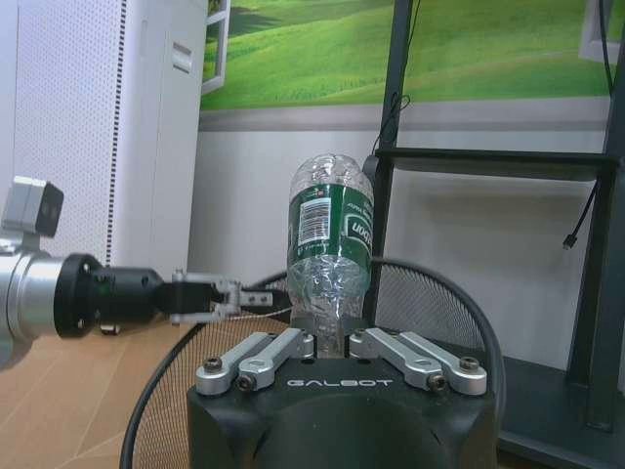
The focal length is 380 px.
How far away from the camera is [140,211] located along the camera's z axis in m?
1.084

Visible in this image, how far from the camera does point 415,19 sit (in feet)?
3.688

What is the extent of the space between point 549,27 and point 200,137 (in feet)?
3.984

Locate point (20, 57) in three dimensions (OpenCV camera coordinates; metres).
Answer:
(-0.930, -0.586, 1.231)

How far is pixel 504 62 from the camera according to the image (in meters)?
1.016

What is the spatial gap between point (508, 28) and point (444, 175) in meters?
0.413

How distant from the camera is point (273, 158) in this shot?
1388mm

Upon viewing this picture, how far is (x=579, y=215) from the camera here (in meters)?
0.951

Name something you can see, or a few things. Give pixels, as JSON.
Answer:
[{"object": "clear plastic bottle", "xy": [331, 256]}]

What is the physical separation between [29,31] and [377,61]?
1.100m

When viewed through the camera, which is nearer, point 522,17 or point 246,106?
point 522,17

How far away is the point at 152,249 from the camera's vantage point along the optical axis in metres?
1.147

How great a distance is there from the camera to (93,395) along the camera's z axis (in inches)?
31.12

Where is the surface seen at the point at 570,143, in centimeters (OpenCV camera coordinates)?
(66.4, -23.8, 95.4)

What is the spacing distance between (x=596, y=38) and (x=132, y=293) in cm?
117.1

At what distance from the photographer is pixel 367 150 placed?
1.215 meters

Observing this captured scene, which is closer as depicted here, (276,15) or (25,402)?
(25,402)

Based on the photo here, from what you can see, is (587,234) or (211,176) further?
(211,176)
